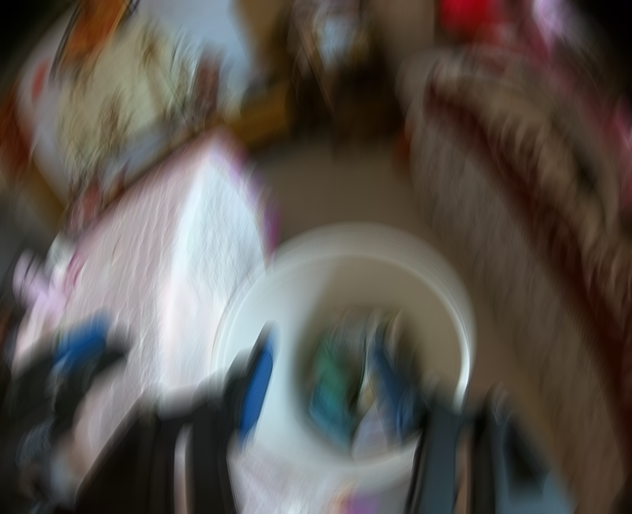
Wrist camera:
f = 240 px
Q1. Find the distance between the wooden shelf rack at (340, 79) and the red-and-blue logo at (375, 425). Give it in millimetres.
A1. Approximately 1351mm.

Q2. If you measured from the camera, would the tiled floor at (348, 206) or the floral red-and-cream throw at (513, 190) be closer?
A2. Looks like the floral red-and-cream throw.

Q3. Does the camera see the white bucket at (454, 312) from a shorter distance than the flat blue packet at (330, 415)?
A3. Yes

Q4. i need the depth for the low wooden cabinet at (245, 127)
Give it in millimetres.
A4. The depth is 1079mm.

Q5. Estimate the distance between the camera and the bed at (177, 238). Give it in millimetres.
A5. Close to 264mm.

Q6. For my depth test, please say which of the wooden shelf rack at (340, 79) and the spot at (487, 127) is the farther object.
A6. The wooden shelf rack at (340, 79) is further away.

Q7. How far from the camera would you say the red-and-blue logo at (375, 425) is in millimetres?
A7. Its depth is about 273mm.

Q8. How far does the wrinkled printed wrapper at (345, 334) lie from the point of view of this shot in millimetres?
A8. 417mm, roughly.

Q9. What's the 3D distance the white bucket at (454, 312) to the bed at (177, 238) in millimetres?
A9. Estimated: 320mm.

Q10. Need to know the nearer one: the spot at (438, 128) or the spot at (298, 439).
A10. The spot at (298, 439) is in front.

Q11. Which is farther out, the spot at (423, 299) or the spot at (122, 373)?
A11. It's the spot at (423, 299).

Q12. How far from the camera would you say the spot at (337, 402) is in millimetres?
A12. Roughly 379mm from the viewpoint.

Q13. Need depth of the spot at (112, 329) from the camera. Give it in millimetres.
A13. The camera is 204mm from the spot at (112, 329).

